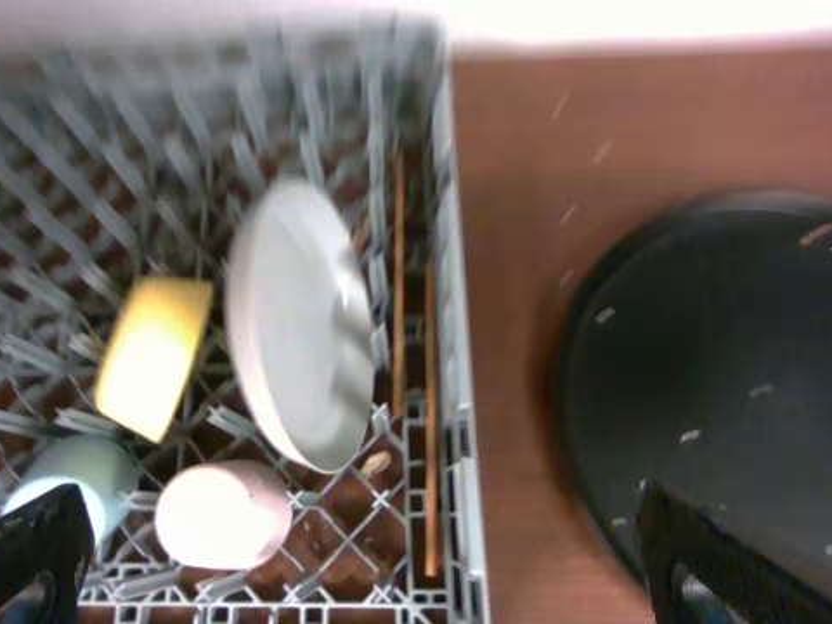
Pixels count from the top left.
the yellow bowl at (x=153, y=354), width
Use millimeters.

About 59 millimeters across.

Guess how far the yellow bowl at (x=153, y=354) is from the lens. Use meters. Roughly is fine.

0.37 meters from the camera.

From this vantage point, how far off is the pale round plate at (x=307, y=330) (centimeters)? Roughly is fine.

Close to 39 centimeters.

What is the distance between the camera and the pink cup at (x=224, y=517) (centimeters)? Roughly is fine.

Its depth is about 33 centimeters.

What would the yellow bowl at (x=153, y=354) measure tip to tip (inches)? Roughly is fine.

around 4 inches

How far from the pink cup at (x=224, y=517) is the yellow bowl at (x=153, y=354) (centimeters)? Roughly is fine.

Somewhere around 12 centimeters.

